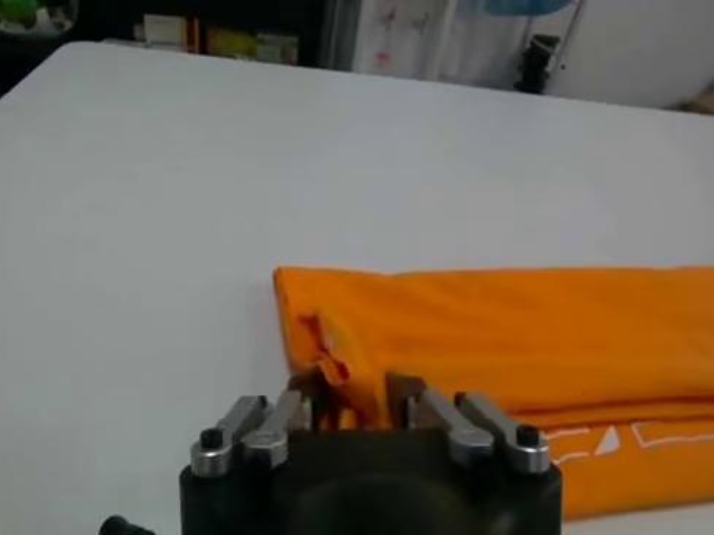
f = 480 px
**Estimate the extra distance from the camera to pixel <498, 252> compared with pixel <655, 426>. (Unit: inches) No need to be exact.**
4 inches

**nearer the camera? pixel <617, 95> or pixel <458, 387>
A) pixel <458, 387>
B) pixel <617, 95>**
A

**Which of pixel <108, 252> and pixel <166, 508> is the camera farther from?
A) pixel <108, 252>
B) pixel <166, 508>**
A

